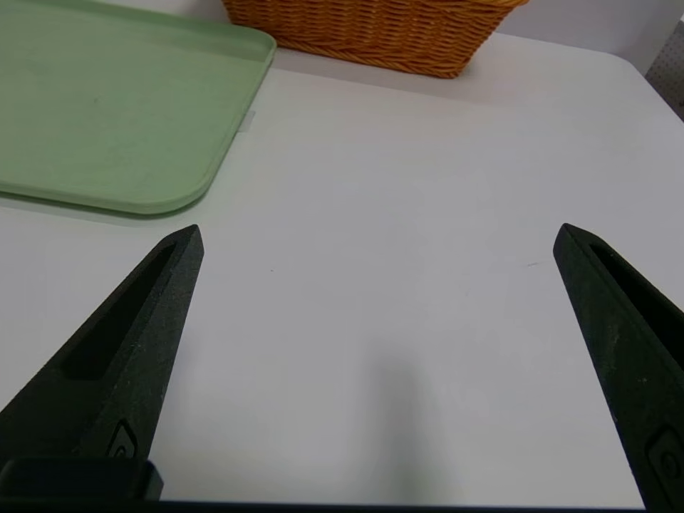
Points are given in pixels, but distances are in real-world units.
Operator: How much is the distance from point (568,313) to point (268,174)?
Robot: Approx. 19.7 centimetres
Operator: What is the distance between the camera and point (488,193)?
Robot: Approx. 32.0 centimetres
Operator: Does point (519,53) fall at a range of less than 100 centimetres from the camera? True or false?
Robot: True
Operator: Between point (149,75) and point (488,193), what's the distance?
Robot: Approx. 27.6 centimetres
Operator: What is the depth value of point (633,55)?
Robot: Approx. 57.3 centimetres
Operator: What's the length of the vector from point (519,53) to point (402,260)?
Robot: Approx. 38.6 centimetres
